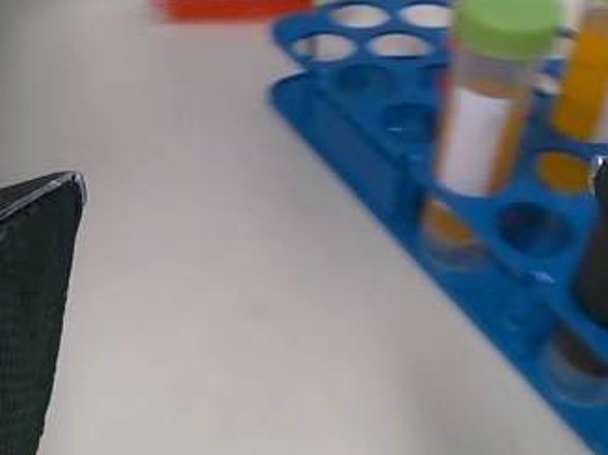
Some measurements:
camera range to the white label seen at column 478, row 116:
10 in
